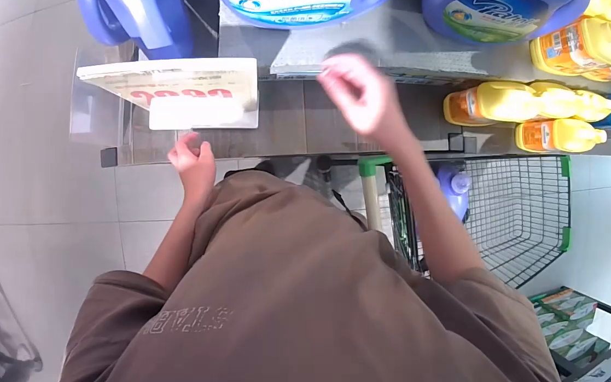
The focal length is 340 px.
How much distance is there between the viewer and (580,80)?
21.69 inches

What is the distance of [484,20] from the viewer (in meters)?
0.38

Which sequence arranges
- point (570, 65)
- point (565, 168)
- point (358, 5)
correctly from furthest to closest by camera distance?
1. point (565, 168)
2. point (570, 65)
3. point (358, 5)

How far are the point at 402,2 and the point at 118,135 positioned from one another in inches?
22.84

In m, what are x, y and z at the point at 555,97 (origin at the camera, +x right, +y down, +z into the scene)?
(0.491, -0.183, 0.507)

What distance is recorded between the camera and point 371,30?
464 mm

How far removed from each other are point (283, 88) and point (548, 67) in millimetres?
524

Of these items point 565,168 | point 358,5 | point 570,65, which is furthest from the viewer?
point 565,168

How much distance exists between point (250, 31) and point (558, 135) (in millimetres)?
646

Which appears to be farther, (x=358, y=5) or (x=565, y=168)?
(x=565, y=168)

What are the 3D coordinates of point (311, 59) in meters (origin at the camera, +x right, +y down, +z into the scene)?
(0.008, -0.188, 0.459)

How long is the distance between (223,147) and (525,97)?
0.58 meters

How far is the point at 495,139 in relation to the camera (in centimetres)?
72.4

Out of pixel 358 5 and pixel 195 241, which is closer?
pixel 358 5

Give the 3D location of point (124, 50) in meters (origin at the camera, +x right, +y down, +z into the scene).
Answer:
(-0.378, -0.295, 0.590)

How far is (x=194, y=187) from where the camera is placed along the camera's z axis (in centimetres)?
50.5

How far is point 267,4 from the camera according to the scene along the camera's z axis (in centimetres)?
35.5

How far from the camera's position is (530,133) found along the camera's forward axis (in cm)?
65.8

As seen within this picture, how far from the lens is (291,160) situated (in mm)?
1470

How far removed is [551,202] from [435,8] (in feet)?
3.13

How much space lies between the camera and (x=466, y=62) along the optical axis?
0.49m

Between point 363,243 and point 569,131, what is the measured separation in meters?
0.55

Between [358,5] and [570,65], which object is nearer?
[358,5]
